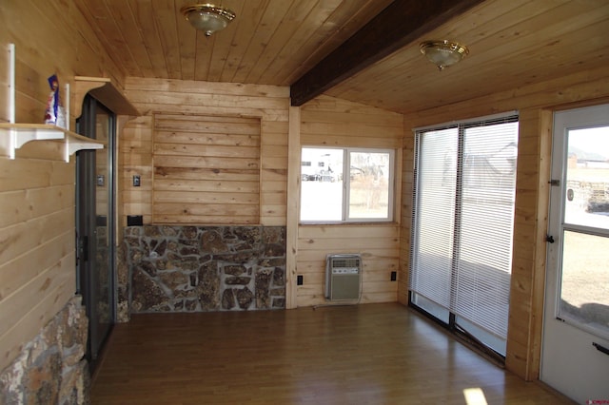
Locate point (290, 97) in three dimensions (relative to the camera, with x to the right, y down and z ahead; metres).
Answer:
(-0.15, -1.15, 4.85)

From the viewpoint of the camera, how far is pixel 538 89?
10.9ft

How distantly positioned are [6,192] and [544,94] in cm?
339

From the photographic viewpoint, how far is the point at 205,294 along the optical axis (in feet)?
15.6

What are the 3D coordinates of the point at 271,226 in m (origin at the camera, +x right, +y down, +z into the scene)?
(-0.36, 0.27, 4.91)

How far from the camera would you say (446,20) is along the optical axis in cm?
205

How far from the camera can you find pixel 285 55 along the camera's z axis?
142 inches

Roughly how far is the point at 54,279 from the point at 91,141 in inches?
28.8

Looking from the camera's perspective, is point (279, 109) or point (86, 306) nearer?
point (86, 306)

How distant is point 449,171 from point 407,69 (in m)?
1.33

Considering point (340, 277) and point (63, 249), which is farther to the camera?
point (340, 277)

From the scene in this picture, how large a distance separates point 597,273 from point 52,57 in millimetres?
3462

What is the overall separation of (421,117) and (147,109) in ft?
9.61

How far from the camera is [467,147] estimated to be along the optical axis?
418cm

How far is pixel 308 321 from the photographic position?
460 cm

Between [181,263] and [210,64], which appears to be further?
[181,263]

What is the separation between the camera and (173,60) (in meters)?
3.86

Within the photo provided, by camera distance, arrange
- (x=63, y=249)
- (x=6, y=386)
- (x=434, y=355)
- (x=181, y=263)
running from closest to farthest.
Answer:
(x=6, y=386)
(x=63, y=249)
(x=434, y=355)
(x=181, y=263)

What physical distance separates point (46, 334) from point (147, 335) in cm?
216

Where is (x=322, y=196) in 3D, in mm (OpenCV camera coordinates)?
(204, -72, 5152)

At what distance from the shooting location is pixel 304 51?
3479mm

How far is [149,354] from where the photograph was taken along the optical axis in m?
3.69

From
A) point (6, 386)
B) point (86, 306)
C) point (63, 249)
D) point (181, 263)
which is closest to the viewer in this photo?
point (6, 386)
